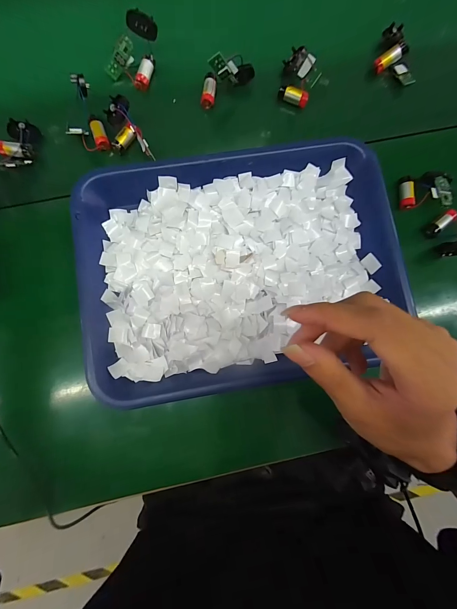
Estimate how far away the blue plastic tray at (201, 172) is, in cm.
29.2
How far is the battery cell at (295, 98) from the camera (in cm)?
33.2
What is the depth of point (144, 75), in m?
0.322
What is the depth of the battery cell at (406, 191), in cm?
32.0
